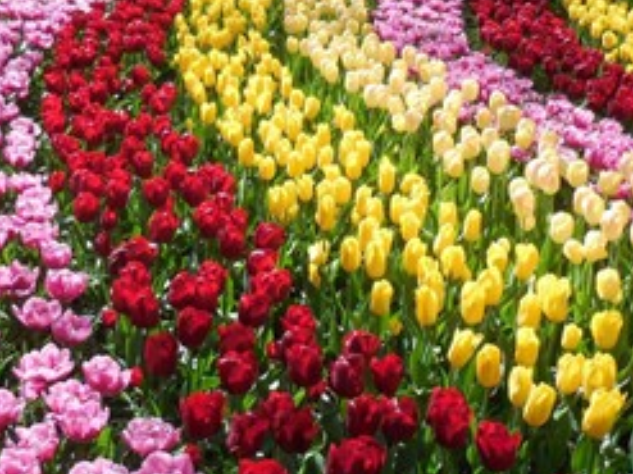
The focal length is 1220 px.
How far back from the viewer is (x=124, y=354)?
3619 mm

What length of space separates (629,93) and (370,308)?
3035 millimetres

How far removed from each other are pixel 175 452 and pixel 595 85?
4.37 m

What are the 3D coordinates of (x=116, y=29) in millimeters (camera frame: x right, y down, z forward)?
(-1182, -1225, 7179)

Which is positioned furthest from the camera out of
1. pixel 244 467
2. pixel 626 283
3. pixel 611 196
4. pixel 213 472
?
pixel 611 196

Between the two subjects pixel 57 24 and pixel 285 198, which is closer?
pixel 285 198

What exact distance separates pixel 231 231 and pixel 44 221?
79cm

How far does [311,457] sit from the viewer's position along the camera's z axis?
3070 mm

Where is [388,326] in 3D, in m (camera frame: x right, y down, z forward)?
(0.22, 0.27, 3.66)

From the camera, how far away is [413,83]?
22.0ft

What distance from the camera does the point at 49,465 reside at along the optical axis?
2.95 m

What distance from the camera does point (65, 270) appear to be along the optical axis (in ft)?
11.9

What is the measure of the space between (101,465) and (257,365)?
2.31ft

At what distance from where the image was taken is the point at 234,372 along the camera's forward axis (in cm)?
288

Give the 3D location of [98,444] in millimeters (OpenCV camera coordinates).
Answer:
(-557, 531, 3082)

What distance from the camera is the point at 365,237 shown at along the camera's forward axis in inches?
150

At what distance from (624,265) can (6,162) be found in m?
2.79

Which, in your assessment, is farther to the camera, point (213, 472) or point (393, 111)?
point (393, 111)

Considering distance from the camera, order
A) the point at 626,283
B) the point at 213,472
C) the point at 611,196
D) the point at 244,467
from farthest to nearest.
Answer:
the point at 611,196, the point at 626,283, the point at 213,472, the point at 244,467

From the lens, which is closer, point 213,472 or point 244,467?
point 244,467

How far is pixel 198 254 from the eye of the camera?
4410 mm

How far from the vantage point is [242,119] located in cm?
536

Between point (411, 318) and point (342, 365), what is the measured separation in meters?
0.85
